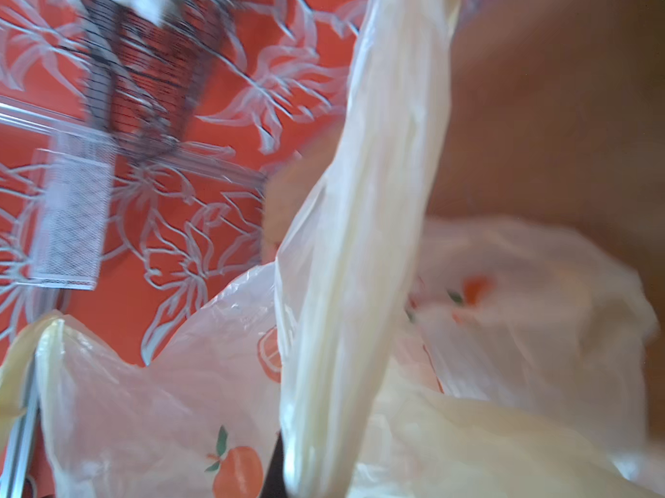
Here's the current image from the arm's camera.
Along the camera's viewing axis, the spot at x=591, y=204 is 29.1cm out.
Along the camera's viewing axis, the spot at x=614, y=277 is 27.2cm out.
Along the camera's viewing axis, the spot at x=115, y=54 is 46.4cm out.
